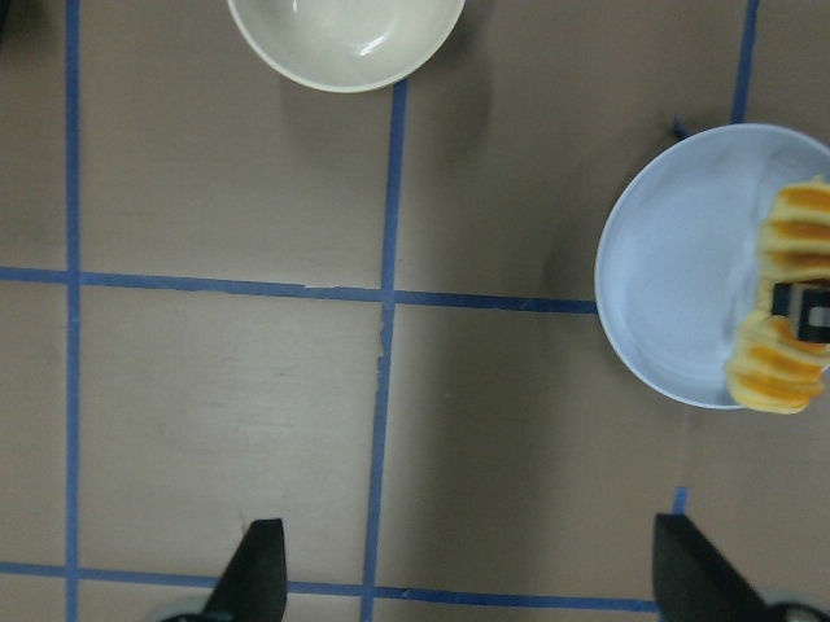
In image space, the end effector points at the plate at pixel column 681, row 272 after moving up.
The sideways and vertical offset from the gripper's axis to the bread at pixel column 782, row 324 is 23 centimetres right and 2 centimetres up.
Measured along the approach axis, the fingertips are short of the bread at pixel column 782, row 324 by 24 centimetres.
